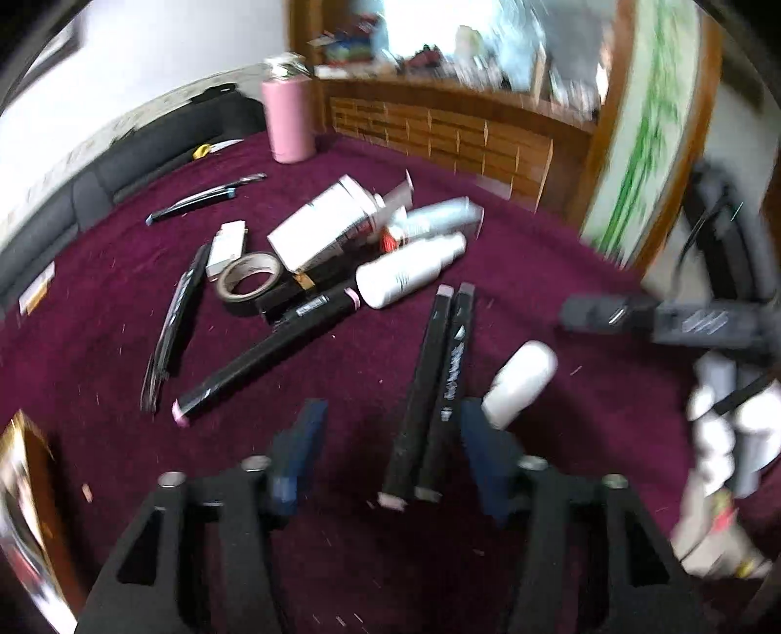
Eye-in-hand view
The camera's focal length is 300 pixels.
Q1. Should the operator aim the camera further right or left to frame the small white bottle at pixel <520, 386> in the middle?
A1. right

Q2. Which half of the picture would contain the small white bottle at pixel <520, 386>, left or right, after a flip that keeps the left and right edges where they are?
A2. right

